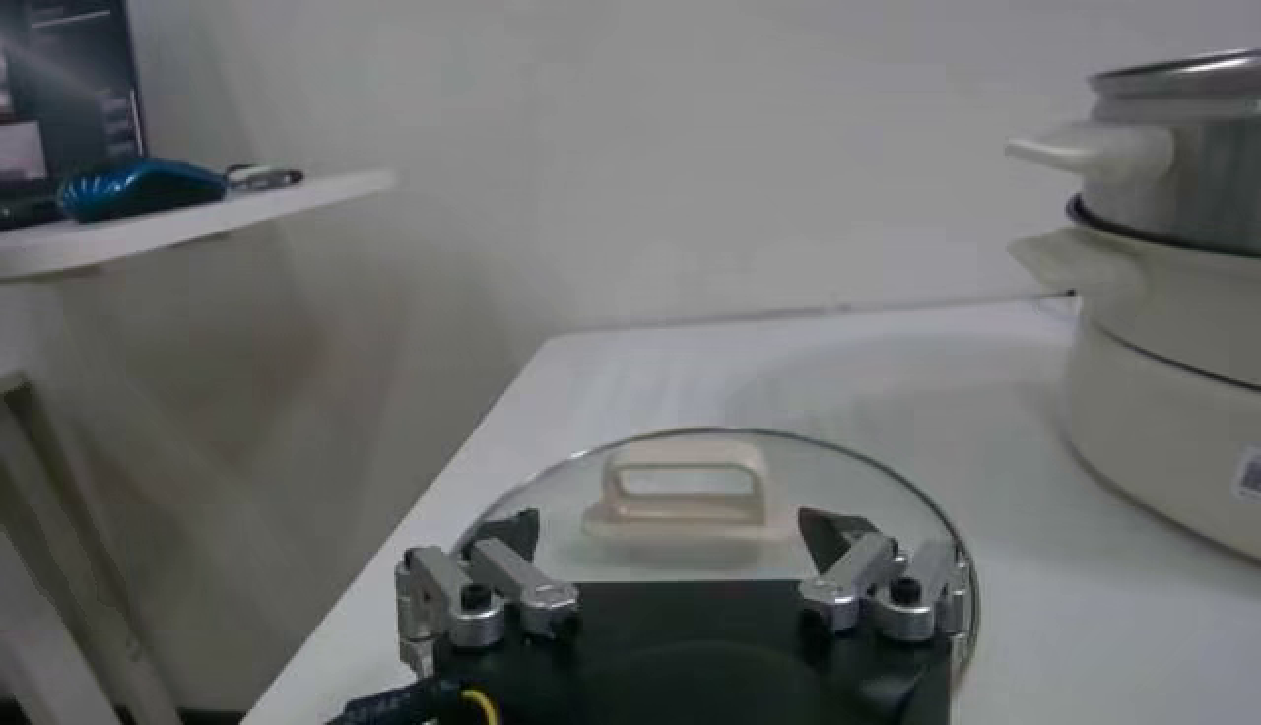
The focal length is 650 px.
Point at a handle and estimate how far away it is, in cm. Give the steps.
Pixel: (1106, 152)
Opposite edges: (1007, 152), (1173, 152)
Size in pixels = 1173 - 1007 = 166 px
Actual size ≈ 8.0 cm
Depth = focal length · actual size / size in pixels = 650 · 8.0 / 166 = 31.3 cm
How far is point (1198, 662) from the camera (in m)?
0.26
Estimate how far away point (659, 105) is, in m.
0.66
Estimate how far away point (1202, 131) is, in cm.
27.2
